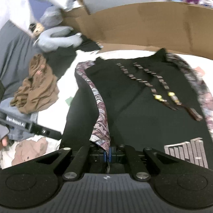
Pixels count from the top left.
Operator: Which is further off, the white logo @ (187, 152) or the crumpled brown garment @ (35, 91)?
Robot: crumpled brown garment
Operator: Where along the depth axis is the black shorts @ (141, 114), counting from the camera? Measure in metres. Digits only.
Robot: 0.267
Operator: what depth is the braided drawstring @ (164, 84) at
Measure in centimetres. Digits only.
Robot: 29.7
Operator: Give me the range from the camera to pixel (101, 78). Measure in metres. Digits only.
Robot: 0.385
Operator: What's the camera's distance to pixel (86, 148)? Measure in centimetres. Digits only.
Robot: 9.0
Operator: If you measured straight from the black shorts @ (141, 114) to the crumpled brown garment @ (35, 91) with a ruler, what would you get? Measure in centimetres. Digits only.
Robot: 42.6
